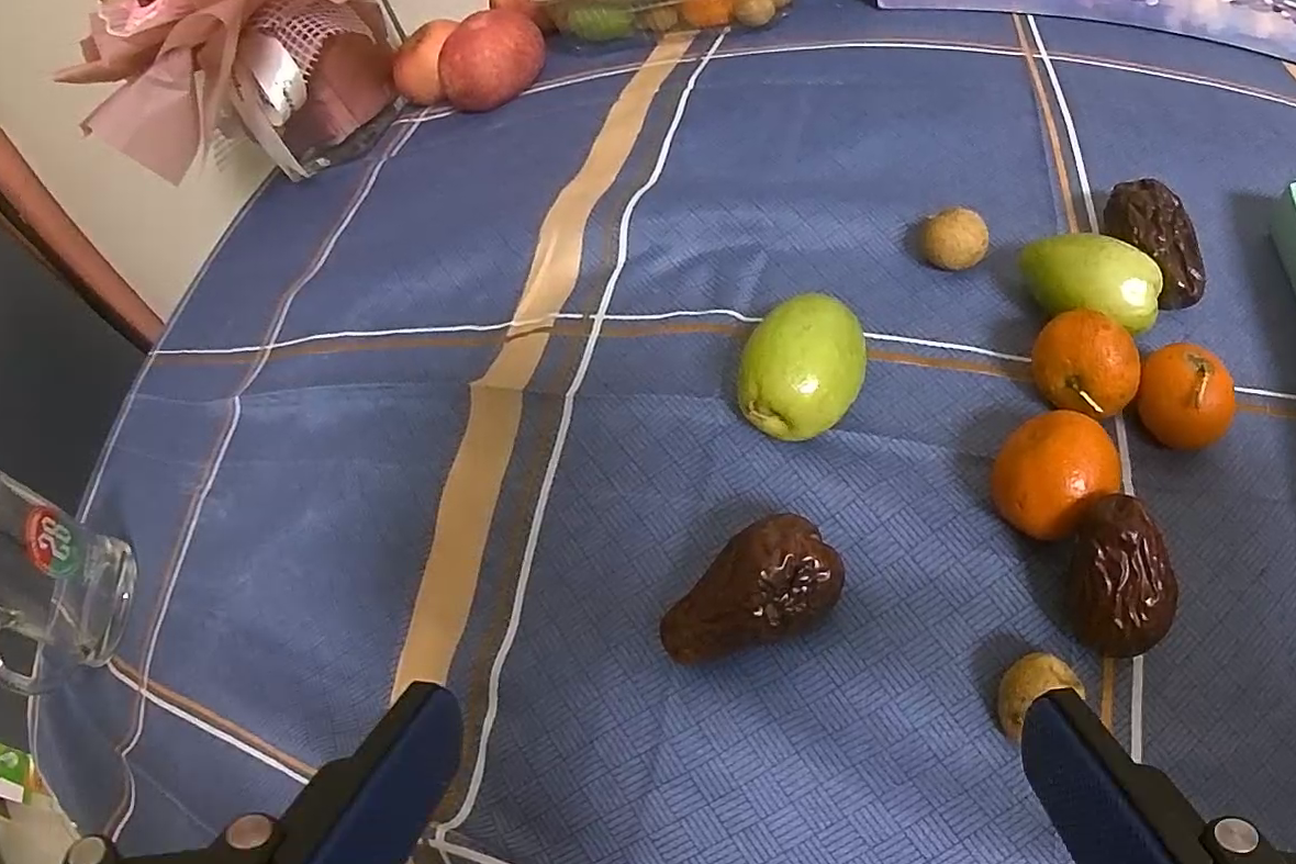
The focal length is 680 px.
To sit at the horizontal centre of the frame, the small nut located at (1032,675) should move left.
Vertical direction in the photo, the small nut to the green fruit located at (801,373): up.
Moving the small nut over to the green fruit located at (801,373) requires a horizontal shift in the frame to the left.
